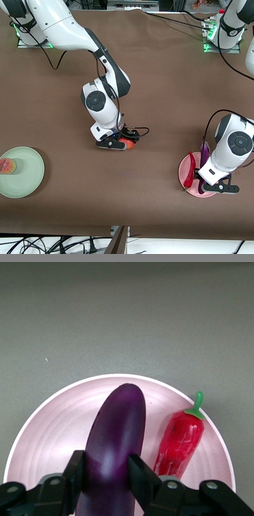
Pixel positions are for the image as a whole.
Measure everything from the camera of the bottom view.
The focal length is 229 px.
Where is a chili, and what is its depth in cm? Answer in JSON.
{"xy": [182, 439], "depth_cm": 18.9}
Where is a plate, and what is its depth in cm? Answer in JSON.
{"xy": [49, 433], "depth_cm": 20.9}
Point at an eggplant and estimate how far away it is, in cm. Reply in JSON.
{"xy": [116, 427], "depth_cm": 14.8}
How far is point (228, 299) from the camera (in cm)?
23.6
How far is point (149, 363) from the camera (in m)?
0.23
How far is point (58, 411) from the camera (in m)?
0.21
